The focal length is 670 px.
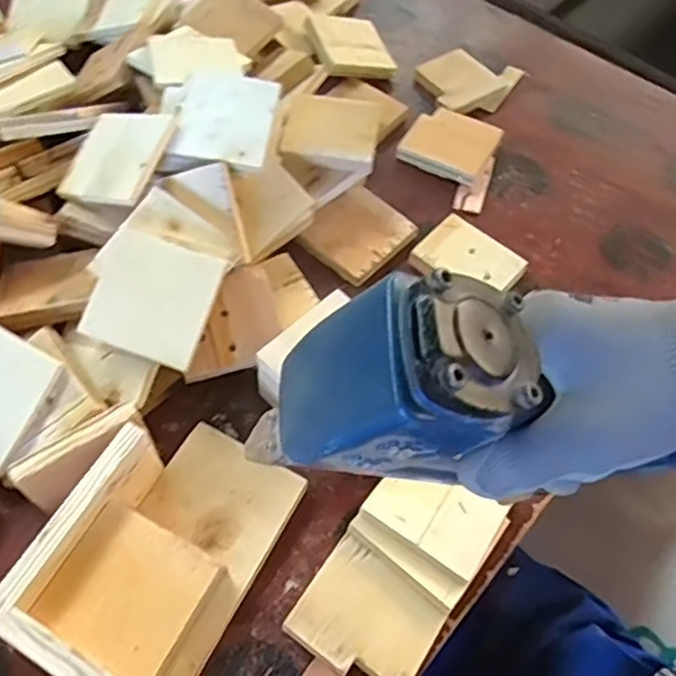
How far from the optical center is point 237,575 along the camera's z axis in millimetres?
496

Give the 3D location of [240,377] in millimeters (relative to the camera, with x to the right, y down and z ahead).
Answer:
(-83, 33, 570)

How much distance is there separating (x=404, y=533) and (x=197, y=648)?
0.162 metres

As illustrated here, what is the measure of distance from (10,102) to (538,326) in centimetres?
58.7

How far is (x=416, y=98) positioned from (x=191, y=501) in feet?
1.727

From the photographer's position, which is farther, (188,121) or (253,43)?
(253,43)

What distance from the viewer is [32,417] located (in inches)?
20.21

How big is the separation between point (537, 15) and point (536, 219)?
1.236m

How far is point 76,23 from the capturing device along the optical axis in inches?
29.40

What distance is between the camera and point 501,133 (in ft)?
2.382

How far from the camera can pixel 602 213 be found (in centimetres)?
69.9

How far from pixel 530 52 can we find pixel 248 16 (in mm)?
347

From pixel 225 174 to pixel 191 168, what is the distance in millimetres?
36

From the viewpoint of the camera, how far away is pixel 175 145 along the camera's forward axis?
58.6 centimetres

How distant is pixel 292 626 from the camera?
47.9cm

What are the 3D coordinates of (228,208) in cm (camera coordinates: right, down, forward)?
(-9.5, -11.3, 57.5)

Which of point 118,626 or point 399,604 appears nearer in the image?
point 118,626

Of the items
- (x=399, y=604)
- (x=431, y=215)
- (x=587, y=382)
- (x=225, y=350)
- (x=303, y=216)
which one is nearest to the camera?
(x=587, y=382)

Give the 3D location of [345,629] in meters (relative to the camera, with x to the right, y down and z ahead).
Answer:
(0.005, 0.199, 0.479)

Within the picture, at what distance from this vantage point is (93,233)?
58.5 centimetres

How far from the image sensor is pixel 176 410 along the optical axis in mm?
566

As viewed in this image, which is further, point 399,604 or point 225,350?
point 225,350

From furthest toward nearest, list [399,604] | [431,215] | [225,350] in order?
[431,215]
[225,350]
[399,604]
